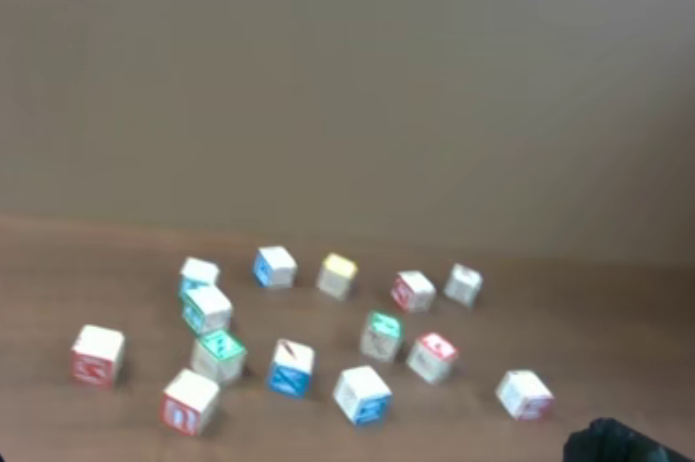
To move the view from the red-printed white cube at x=97, y=353 over to the blue-printed cube at x=292, y=368, should the camera pan right or left?
Right
If the wrist turned the camera toward the red-printed white cube at x=97, y=353, would it be turning right or left?
Left
